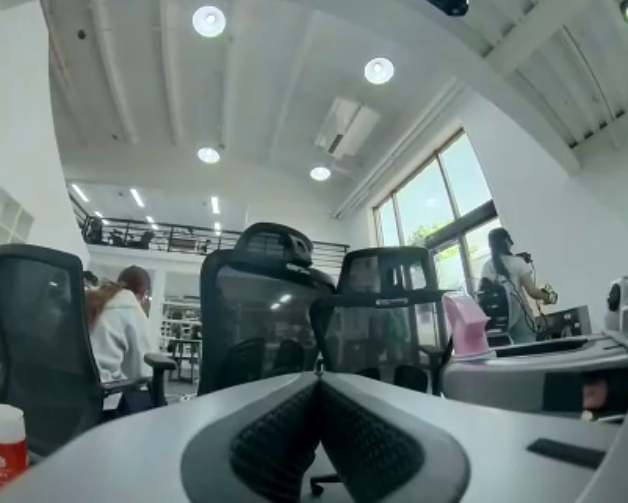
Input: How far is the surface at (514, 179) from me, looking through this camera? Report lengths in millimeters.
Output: 2531 mm
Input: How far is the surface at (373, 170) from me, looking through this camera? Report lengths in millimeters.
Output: 4945 mm
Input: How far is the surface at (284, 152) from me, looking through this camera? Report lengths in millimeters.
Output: 5426 mm
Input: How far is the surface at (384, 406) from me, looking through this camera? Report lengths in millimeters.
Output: 71 mm
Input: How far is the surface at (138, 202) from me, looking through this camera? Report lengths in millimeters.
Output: 4960 mm
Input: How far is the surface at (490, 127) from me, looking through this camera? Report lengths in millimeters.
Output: 2824 mm
